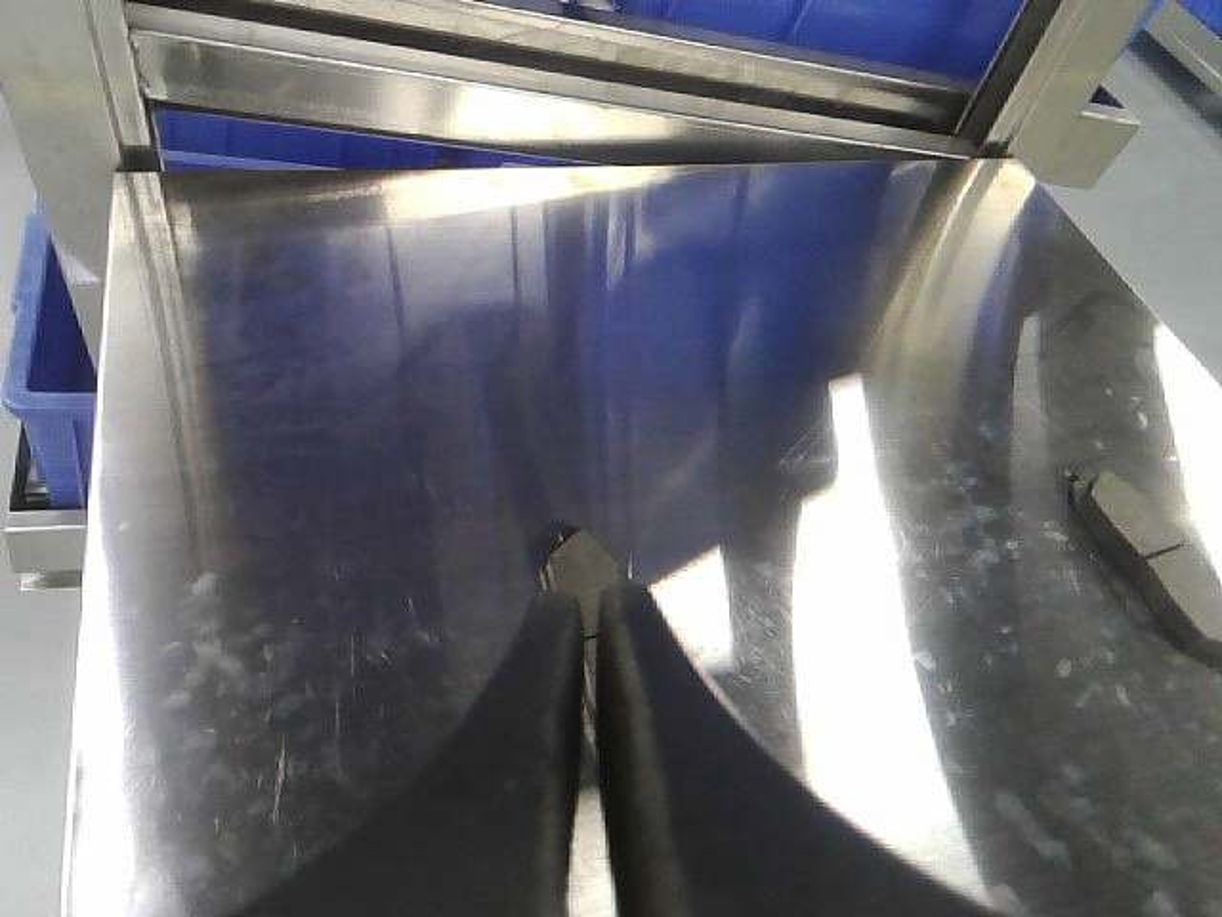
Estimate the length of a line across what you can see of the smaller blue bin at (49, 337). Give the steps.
Physical span ≈ 22.7 cm
Edges: (49, 243), (49, 497)
Span in pixels = 497 - 243 = 254 px
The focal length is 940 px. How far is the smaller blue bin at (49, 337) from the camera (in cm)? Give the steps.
Depth = focal length * physical span / span in pixels = 940 * 22.7 / 254 = 84.0 cm
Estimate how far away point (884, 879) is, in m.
0.061
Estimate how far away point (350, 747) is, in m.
0.339
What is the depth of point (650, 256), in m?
0.554
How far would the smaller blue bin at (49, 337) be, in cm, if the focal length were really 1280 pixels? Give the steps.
Depth = focal length * physical span / span in pixels = 1280 * 22.7 / 254 = 114.4 cm
